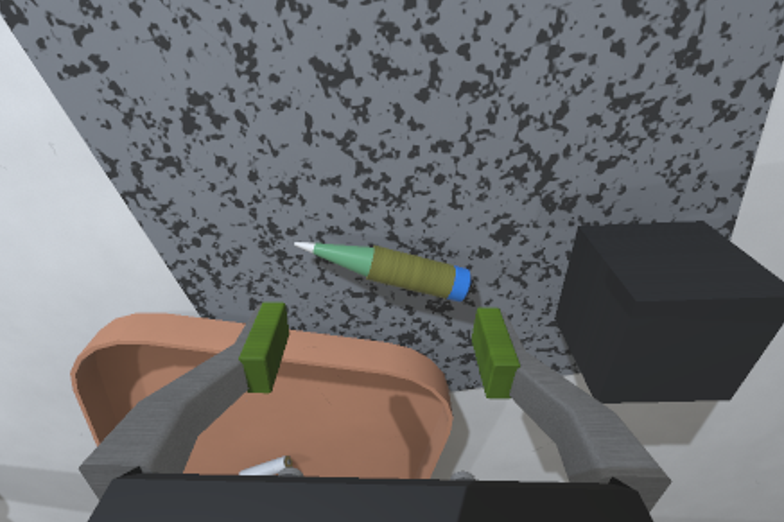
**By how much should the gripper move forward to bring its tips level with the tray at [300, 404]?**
69 mm

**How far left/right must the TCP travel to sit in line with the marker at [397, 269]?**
right 7 mm

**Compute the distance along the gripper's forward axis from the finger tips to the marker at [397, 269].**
51 mm

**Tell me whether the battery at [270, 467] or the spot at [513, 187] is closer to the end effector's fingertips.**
the spot at [513, 187]

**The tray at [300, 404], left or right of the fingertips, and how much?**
left 56 mm

